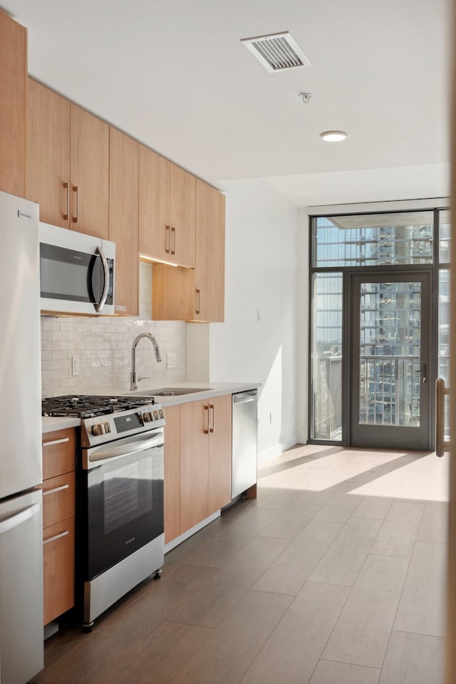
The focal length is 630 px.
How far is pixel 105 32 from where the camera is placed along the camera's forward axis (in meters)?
2.50

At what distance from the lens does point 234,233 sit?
18.6 ft

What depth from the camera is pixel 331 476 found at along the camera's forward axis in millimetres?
5836

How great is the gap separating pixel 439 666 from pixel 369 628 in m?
0.40

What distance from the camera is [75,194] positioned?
10.5 feet

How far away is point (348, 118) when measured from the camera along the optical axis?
11.3ft

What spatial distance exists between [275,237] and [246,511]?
3.25 metres

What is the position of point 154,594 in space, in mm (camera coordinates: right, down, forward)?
(-359, 1243, 3111)

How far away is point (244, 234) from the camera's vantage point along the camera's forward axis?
5910 mm

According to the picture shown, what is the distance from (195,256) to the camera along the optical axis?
469 cm

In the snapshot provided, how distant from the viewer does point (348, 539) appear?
4000mm

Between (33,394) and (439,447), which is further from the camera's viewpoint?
(33,394)

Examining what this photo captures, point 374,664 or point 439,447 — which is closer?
point 439,447

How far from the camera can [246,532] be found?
4.14 m

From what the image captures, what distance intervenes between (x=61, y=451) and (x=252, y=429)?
2.59 metres

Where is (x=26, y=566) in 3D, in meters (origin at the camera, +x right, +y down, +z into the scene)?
(-0.72, 0.80, 2.26)

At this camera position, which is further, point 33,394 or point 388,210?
point 388,210

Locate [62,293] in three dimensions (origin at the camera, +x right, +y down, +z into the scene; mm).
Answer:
(-807, -238, 3078)

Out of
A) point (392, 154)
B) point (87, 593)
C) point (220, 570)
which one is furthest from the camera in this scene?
point (392, 154)

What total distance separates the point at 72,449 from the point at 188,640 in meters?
0.93

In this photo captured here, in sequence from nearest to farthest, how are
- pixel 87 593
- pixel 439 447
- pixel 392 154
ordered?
pixel 439 447, pixel 87 593, pixel 392 154

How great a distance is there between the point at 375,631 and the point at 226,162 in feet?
10.00

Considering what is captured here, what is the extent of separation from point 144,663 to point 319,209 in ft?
20.0
